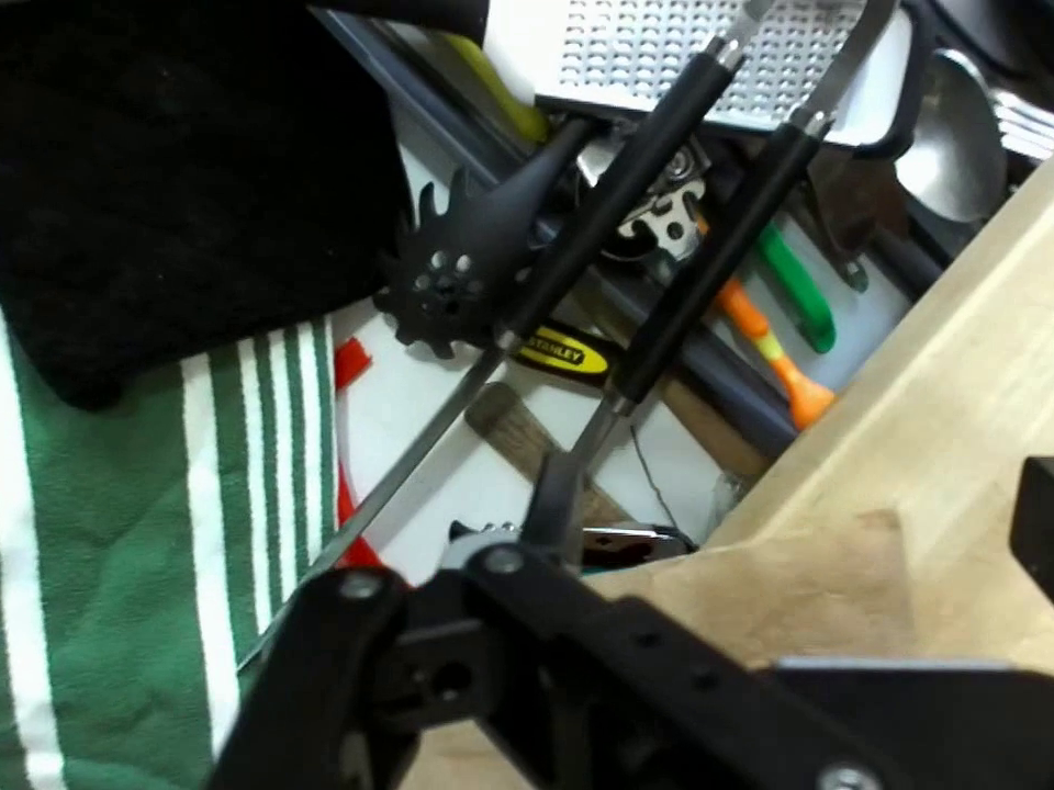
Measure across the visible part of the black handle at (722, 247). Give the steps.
Physical size ~ 13.9 cm
Edges: (619, 394), (804, 133)
Apparent size = sqrt((804 - 619)**2 + (394 - 133)**2) = 320 px
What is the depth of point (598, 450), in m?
0.405
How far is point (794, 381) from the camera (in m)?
0.339
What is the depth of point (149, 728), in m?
0.342
